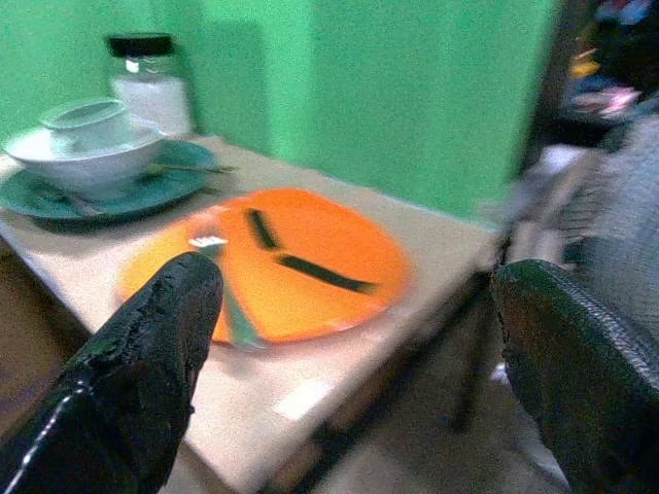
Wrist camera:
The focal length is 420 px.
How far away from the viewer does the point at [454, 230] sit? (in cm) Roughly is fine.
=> Roughly 40 cm from the viewpoint.
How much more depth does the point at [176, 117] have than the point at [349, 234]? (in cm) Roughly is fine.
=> 25 cm, approximately.
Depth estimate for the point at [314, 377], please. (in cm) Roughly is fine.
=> Somewhere near 25 cm.
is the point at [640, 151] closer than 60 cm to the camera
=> Yep
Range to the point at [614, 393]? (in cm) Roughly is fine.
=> Approximately 6 cm.
